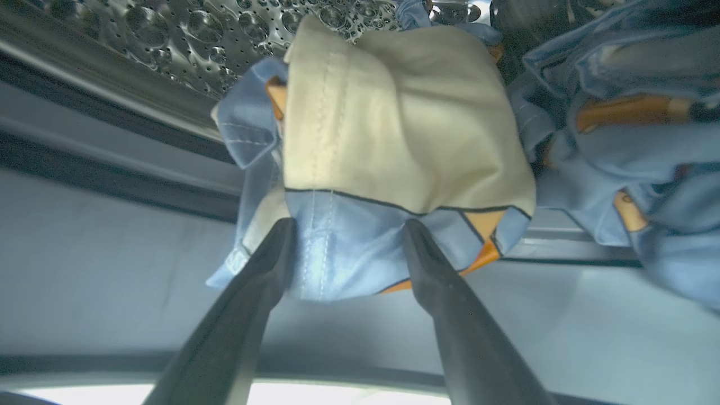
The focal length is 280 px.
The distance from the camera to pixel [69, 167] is 88 millimetres.
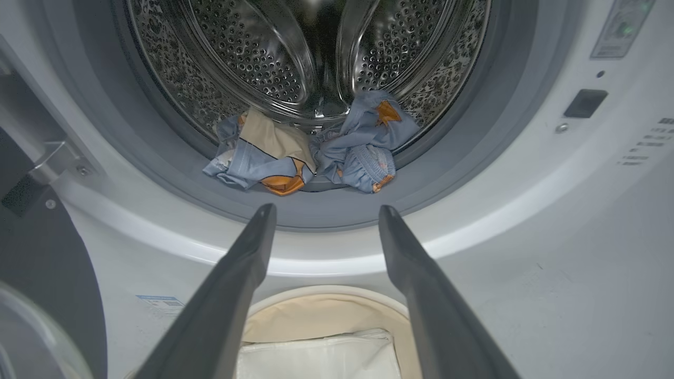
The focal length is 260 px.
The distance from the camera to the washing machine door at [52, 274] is 176 millimetres.
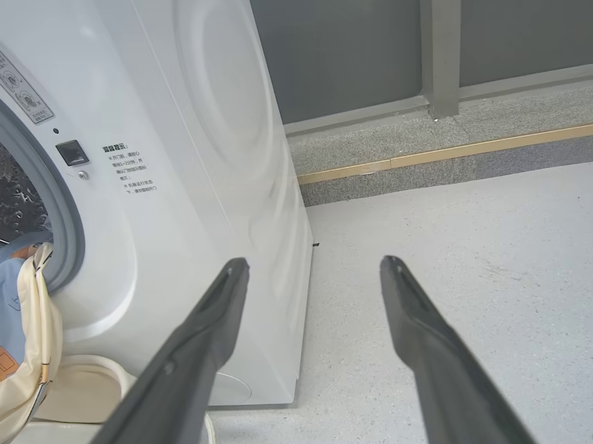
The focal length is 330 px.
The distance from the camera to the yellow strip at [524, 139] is 882 millimetres.
